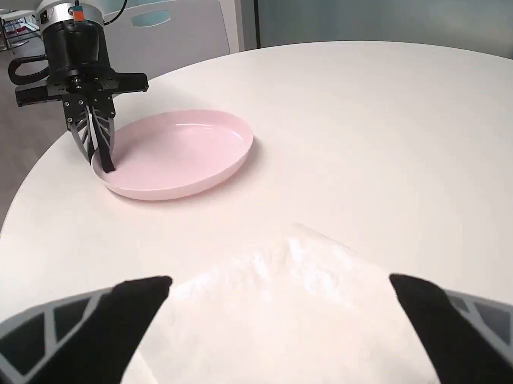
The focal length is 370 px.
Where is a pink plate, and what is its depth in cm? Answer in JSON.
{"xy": [175, 154], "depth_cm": 44.8}
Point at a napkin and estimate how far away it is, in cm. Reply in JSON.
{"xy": [286, 356], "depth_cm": 23.0}
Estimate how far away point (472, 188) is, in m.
0.366
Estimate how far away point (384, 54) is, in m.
0.740
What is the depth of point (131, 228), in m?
0.341
